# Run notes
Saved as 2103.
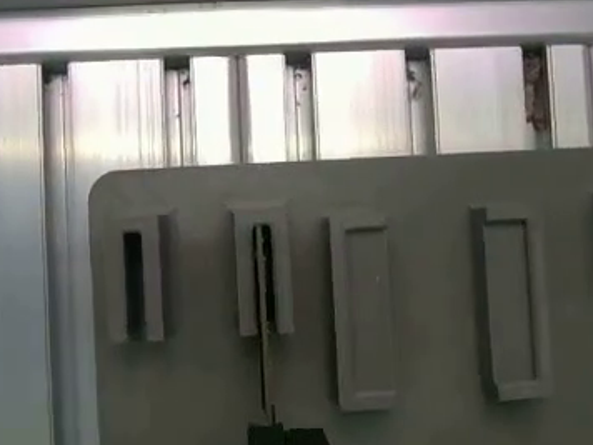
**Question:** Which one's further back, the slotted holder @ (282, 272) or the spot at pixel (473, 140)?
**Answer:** the spot at pixel (473, 140)

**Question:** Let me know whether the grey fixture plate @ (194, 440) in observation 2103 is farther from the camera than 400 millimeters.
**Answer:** no

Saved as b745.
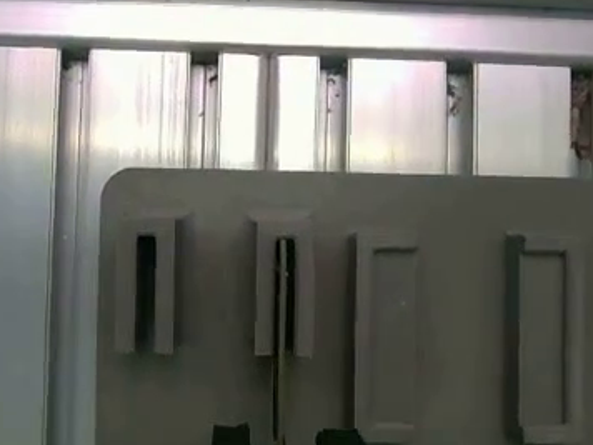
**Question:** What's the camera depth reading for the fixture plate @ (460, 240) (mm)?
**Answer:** 200 millimeters

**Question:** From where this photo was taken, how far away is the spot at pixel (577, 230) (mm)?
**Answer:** 204 millimeters

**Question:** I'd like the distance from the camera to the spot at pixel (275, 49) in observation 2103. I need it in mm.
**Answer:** 216 millimeters

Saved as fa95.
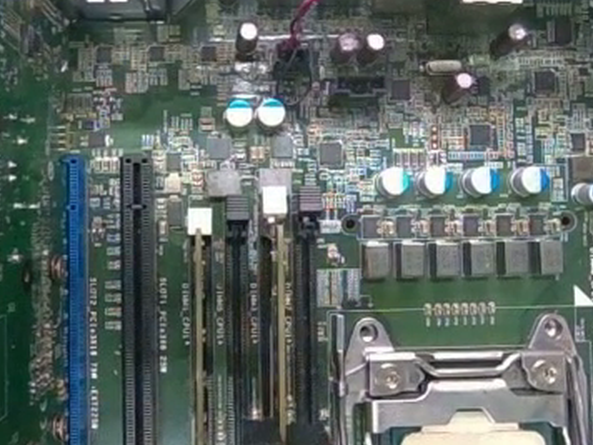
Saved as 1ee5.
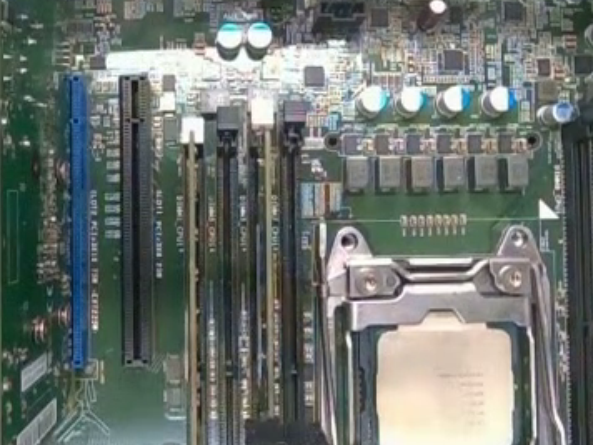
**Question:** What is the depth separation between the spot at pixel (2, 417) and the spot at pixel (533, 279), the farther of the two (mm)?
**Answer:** 84 millimeters

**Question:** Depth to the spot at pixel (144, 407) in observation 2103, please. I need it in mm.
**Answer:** 203 millimeters

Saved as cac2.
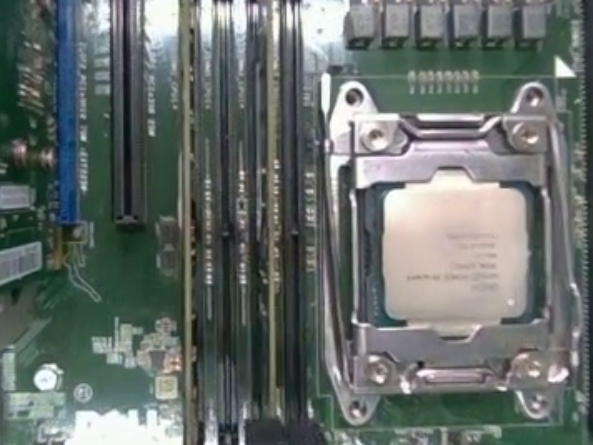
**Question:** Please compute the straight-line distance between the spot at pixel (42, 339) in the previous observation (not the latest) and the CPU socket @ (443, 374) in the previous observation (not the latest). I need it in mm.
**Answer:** 122 millimeters

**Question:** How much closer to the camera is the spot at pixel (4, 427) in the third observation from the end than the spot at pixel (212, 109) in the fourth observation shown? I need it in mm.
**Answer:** 74 millimeters

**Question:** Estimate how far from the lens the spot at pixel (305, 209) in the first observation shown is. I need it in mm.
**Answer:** 207 millimeters

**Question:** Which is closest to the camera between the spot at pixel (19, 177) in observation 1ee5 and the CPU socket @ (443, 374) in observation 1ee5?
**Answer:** the spot at pixel (19, 177) in observation 1ee5

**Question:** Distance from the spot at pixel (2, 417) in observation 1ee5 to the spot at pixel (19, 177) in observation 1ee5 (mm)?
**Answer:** 53 millimeters

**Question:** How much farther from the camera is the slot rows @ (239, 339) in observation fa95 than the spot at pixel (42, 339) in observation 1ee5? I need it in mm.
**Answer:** 34 millimeters

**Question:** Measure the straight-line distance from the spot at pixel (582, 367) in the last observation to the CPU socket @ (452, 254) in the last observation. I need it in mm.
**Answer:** 57 millimeters

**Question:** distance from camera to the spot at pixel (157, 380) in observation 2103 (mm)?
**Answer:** 203 millimeters

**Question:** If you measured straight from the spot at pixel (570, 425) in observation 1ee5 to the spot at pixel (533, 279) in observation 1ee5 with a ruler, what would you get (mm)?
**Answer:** 50 millimeters

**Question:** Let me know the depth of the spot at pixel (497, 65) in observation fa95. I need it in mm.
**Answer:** 207 millimeters

